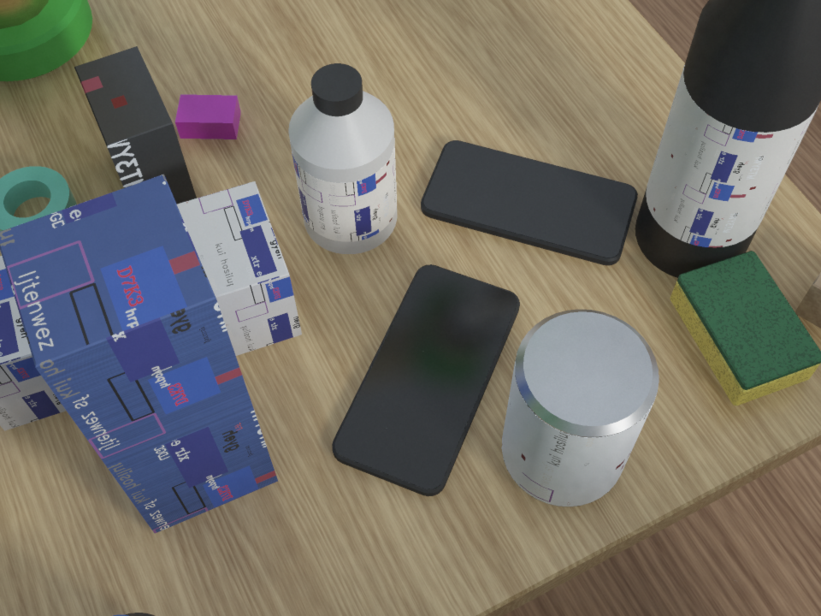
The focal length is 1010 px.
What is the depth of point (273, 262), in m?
0.59
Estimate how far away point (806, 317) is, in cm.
65.3
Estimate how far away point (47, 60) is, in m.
0.76
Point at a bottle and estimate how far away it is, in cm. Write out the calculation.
Pixel: (345, 162)
Edges: (294, 167), (394, 150)
Size in pixels = √((394 − 294)² + (167 − 150)²) = 101 px
Real size ≈ 6.3 cm
Depth = focal length × real size ÷ size in pixels = 1010 × 6.3 ÷ 101 = 63.0 cm
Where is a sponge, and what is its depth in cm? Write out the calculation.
Pixel: (745, 328)
Edges: (709, 264), (783, 388)
Size in pixels = √((783 − 709)² + (388 − 264)²) = 144 px
Real size ≈ 9.0 cm
Depth = focal length × real size ÷ size in pixels = 1010 × 9.0 ÷ 144 = 63.1 cm
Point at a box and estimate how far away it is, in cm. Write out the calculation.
Pixel: (134, 121)
Edges: (106, 144), (170, 118)
Size in pixels = √((170 − 106)² + (144 − 118)²) = 69 px
Real size ≈ 4.2 cm
Depth = focal length × real size ÷ size in pixels = 1010 × 4.2 ÷ 69 = 61.5 cm
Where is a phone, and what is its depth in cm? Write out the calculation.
Pixel: (530, 202)
Edges: (431, 174), (628, 227)
Size in pixels = √((628 − 431)² + (227 − 174)²) = 204 px
Real size ≈ 14.1 cm
Depth = focal length × real size ÷ size in pixels = 1010 × 14.1 ÷ 204 = 69.8 cm
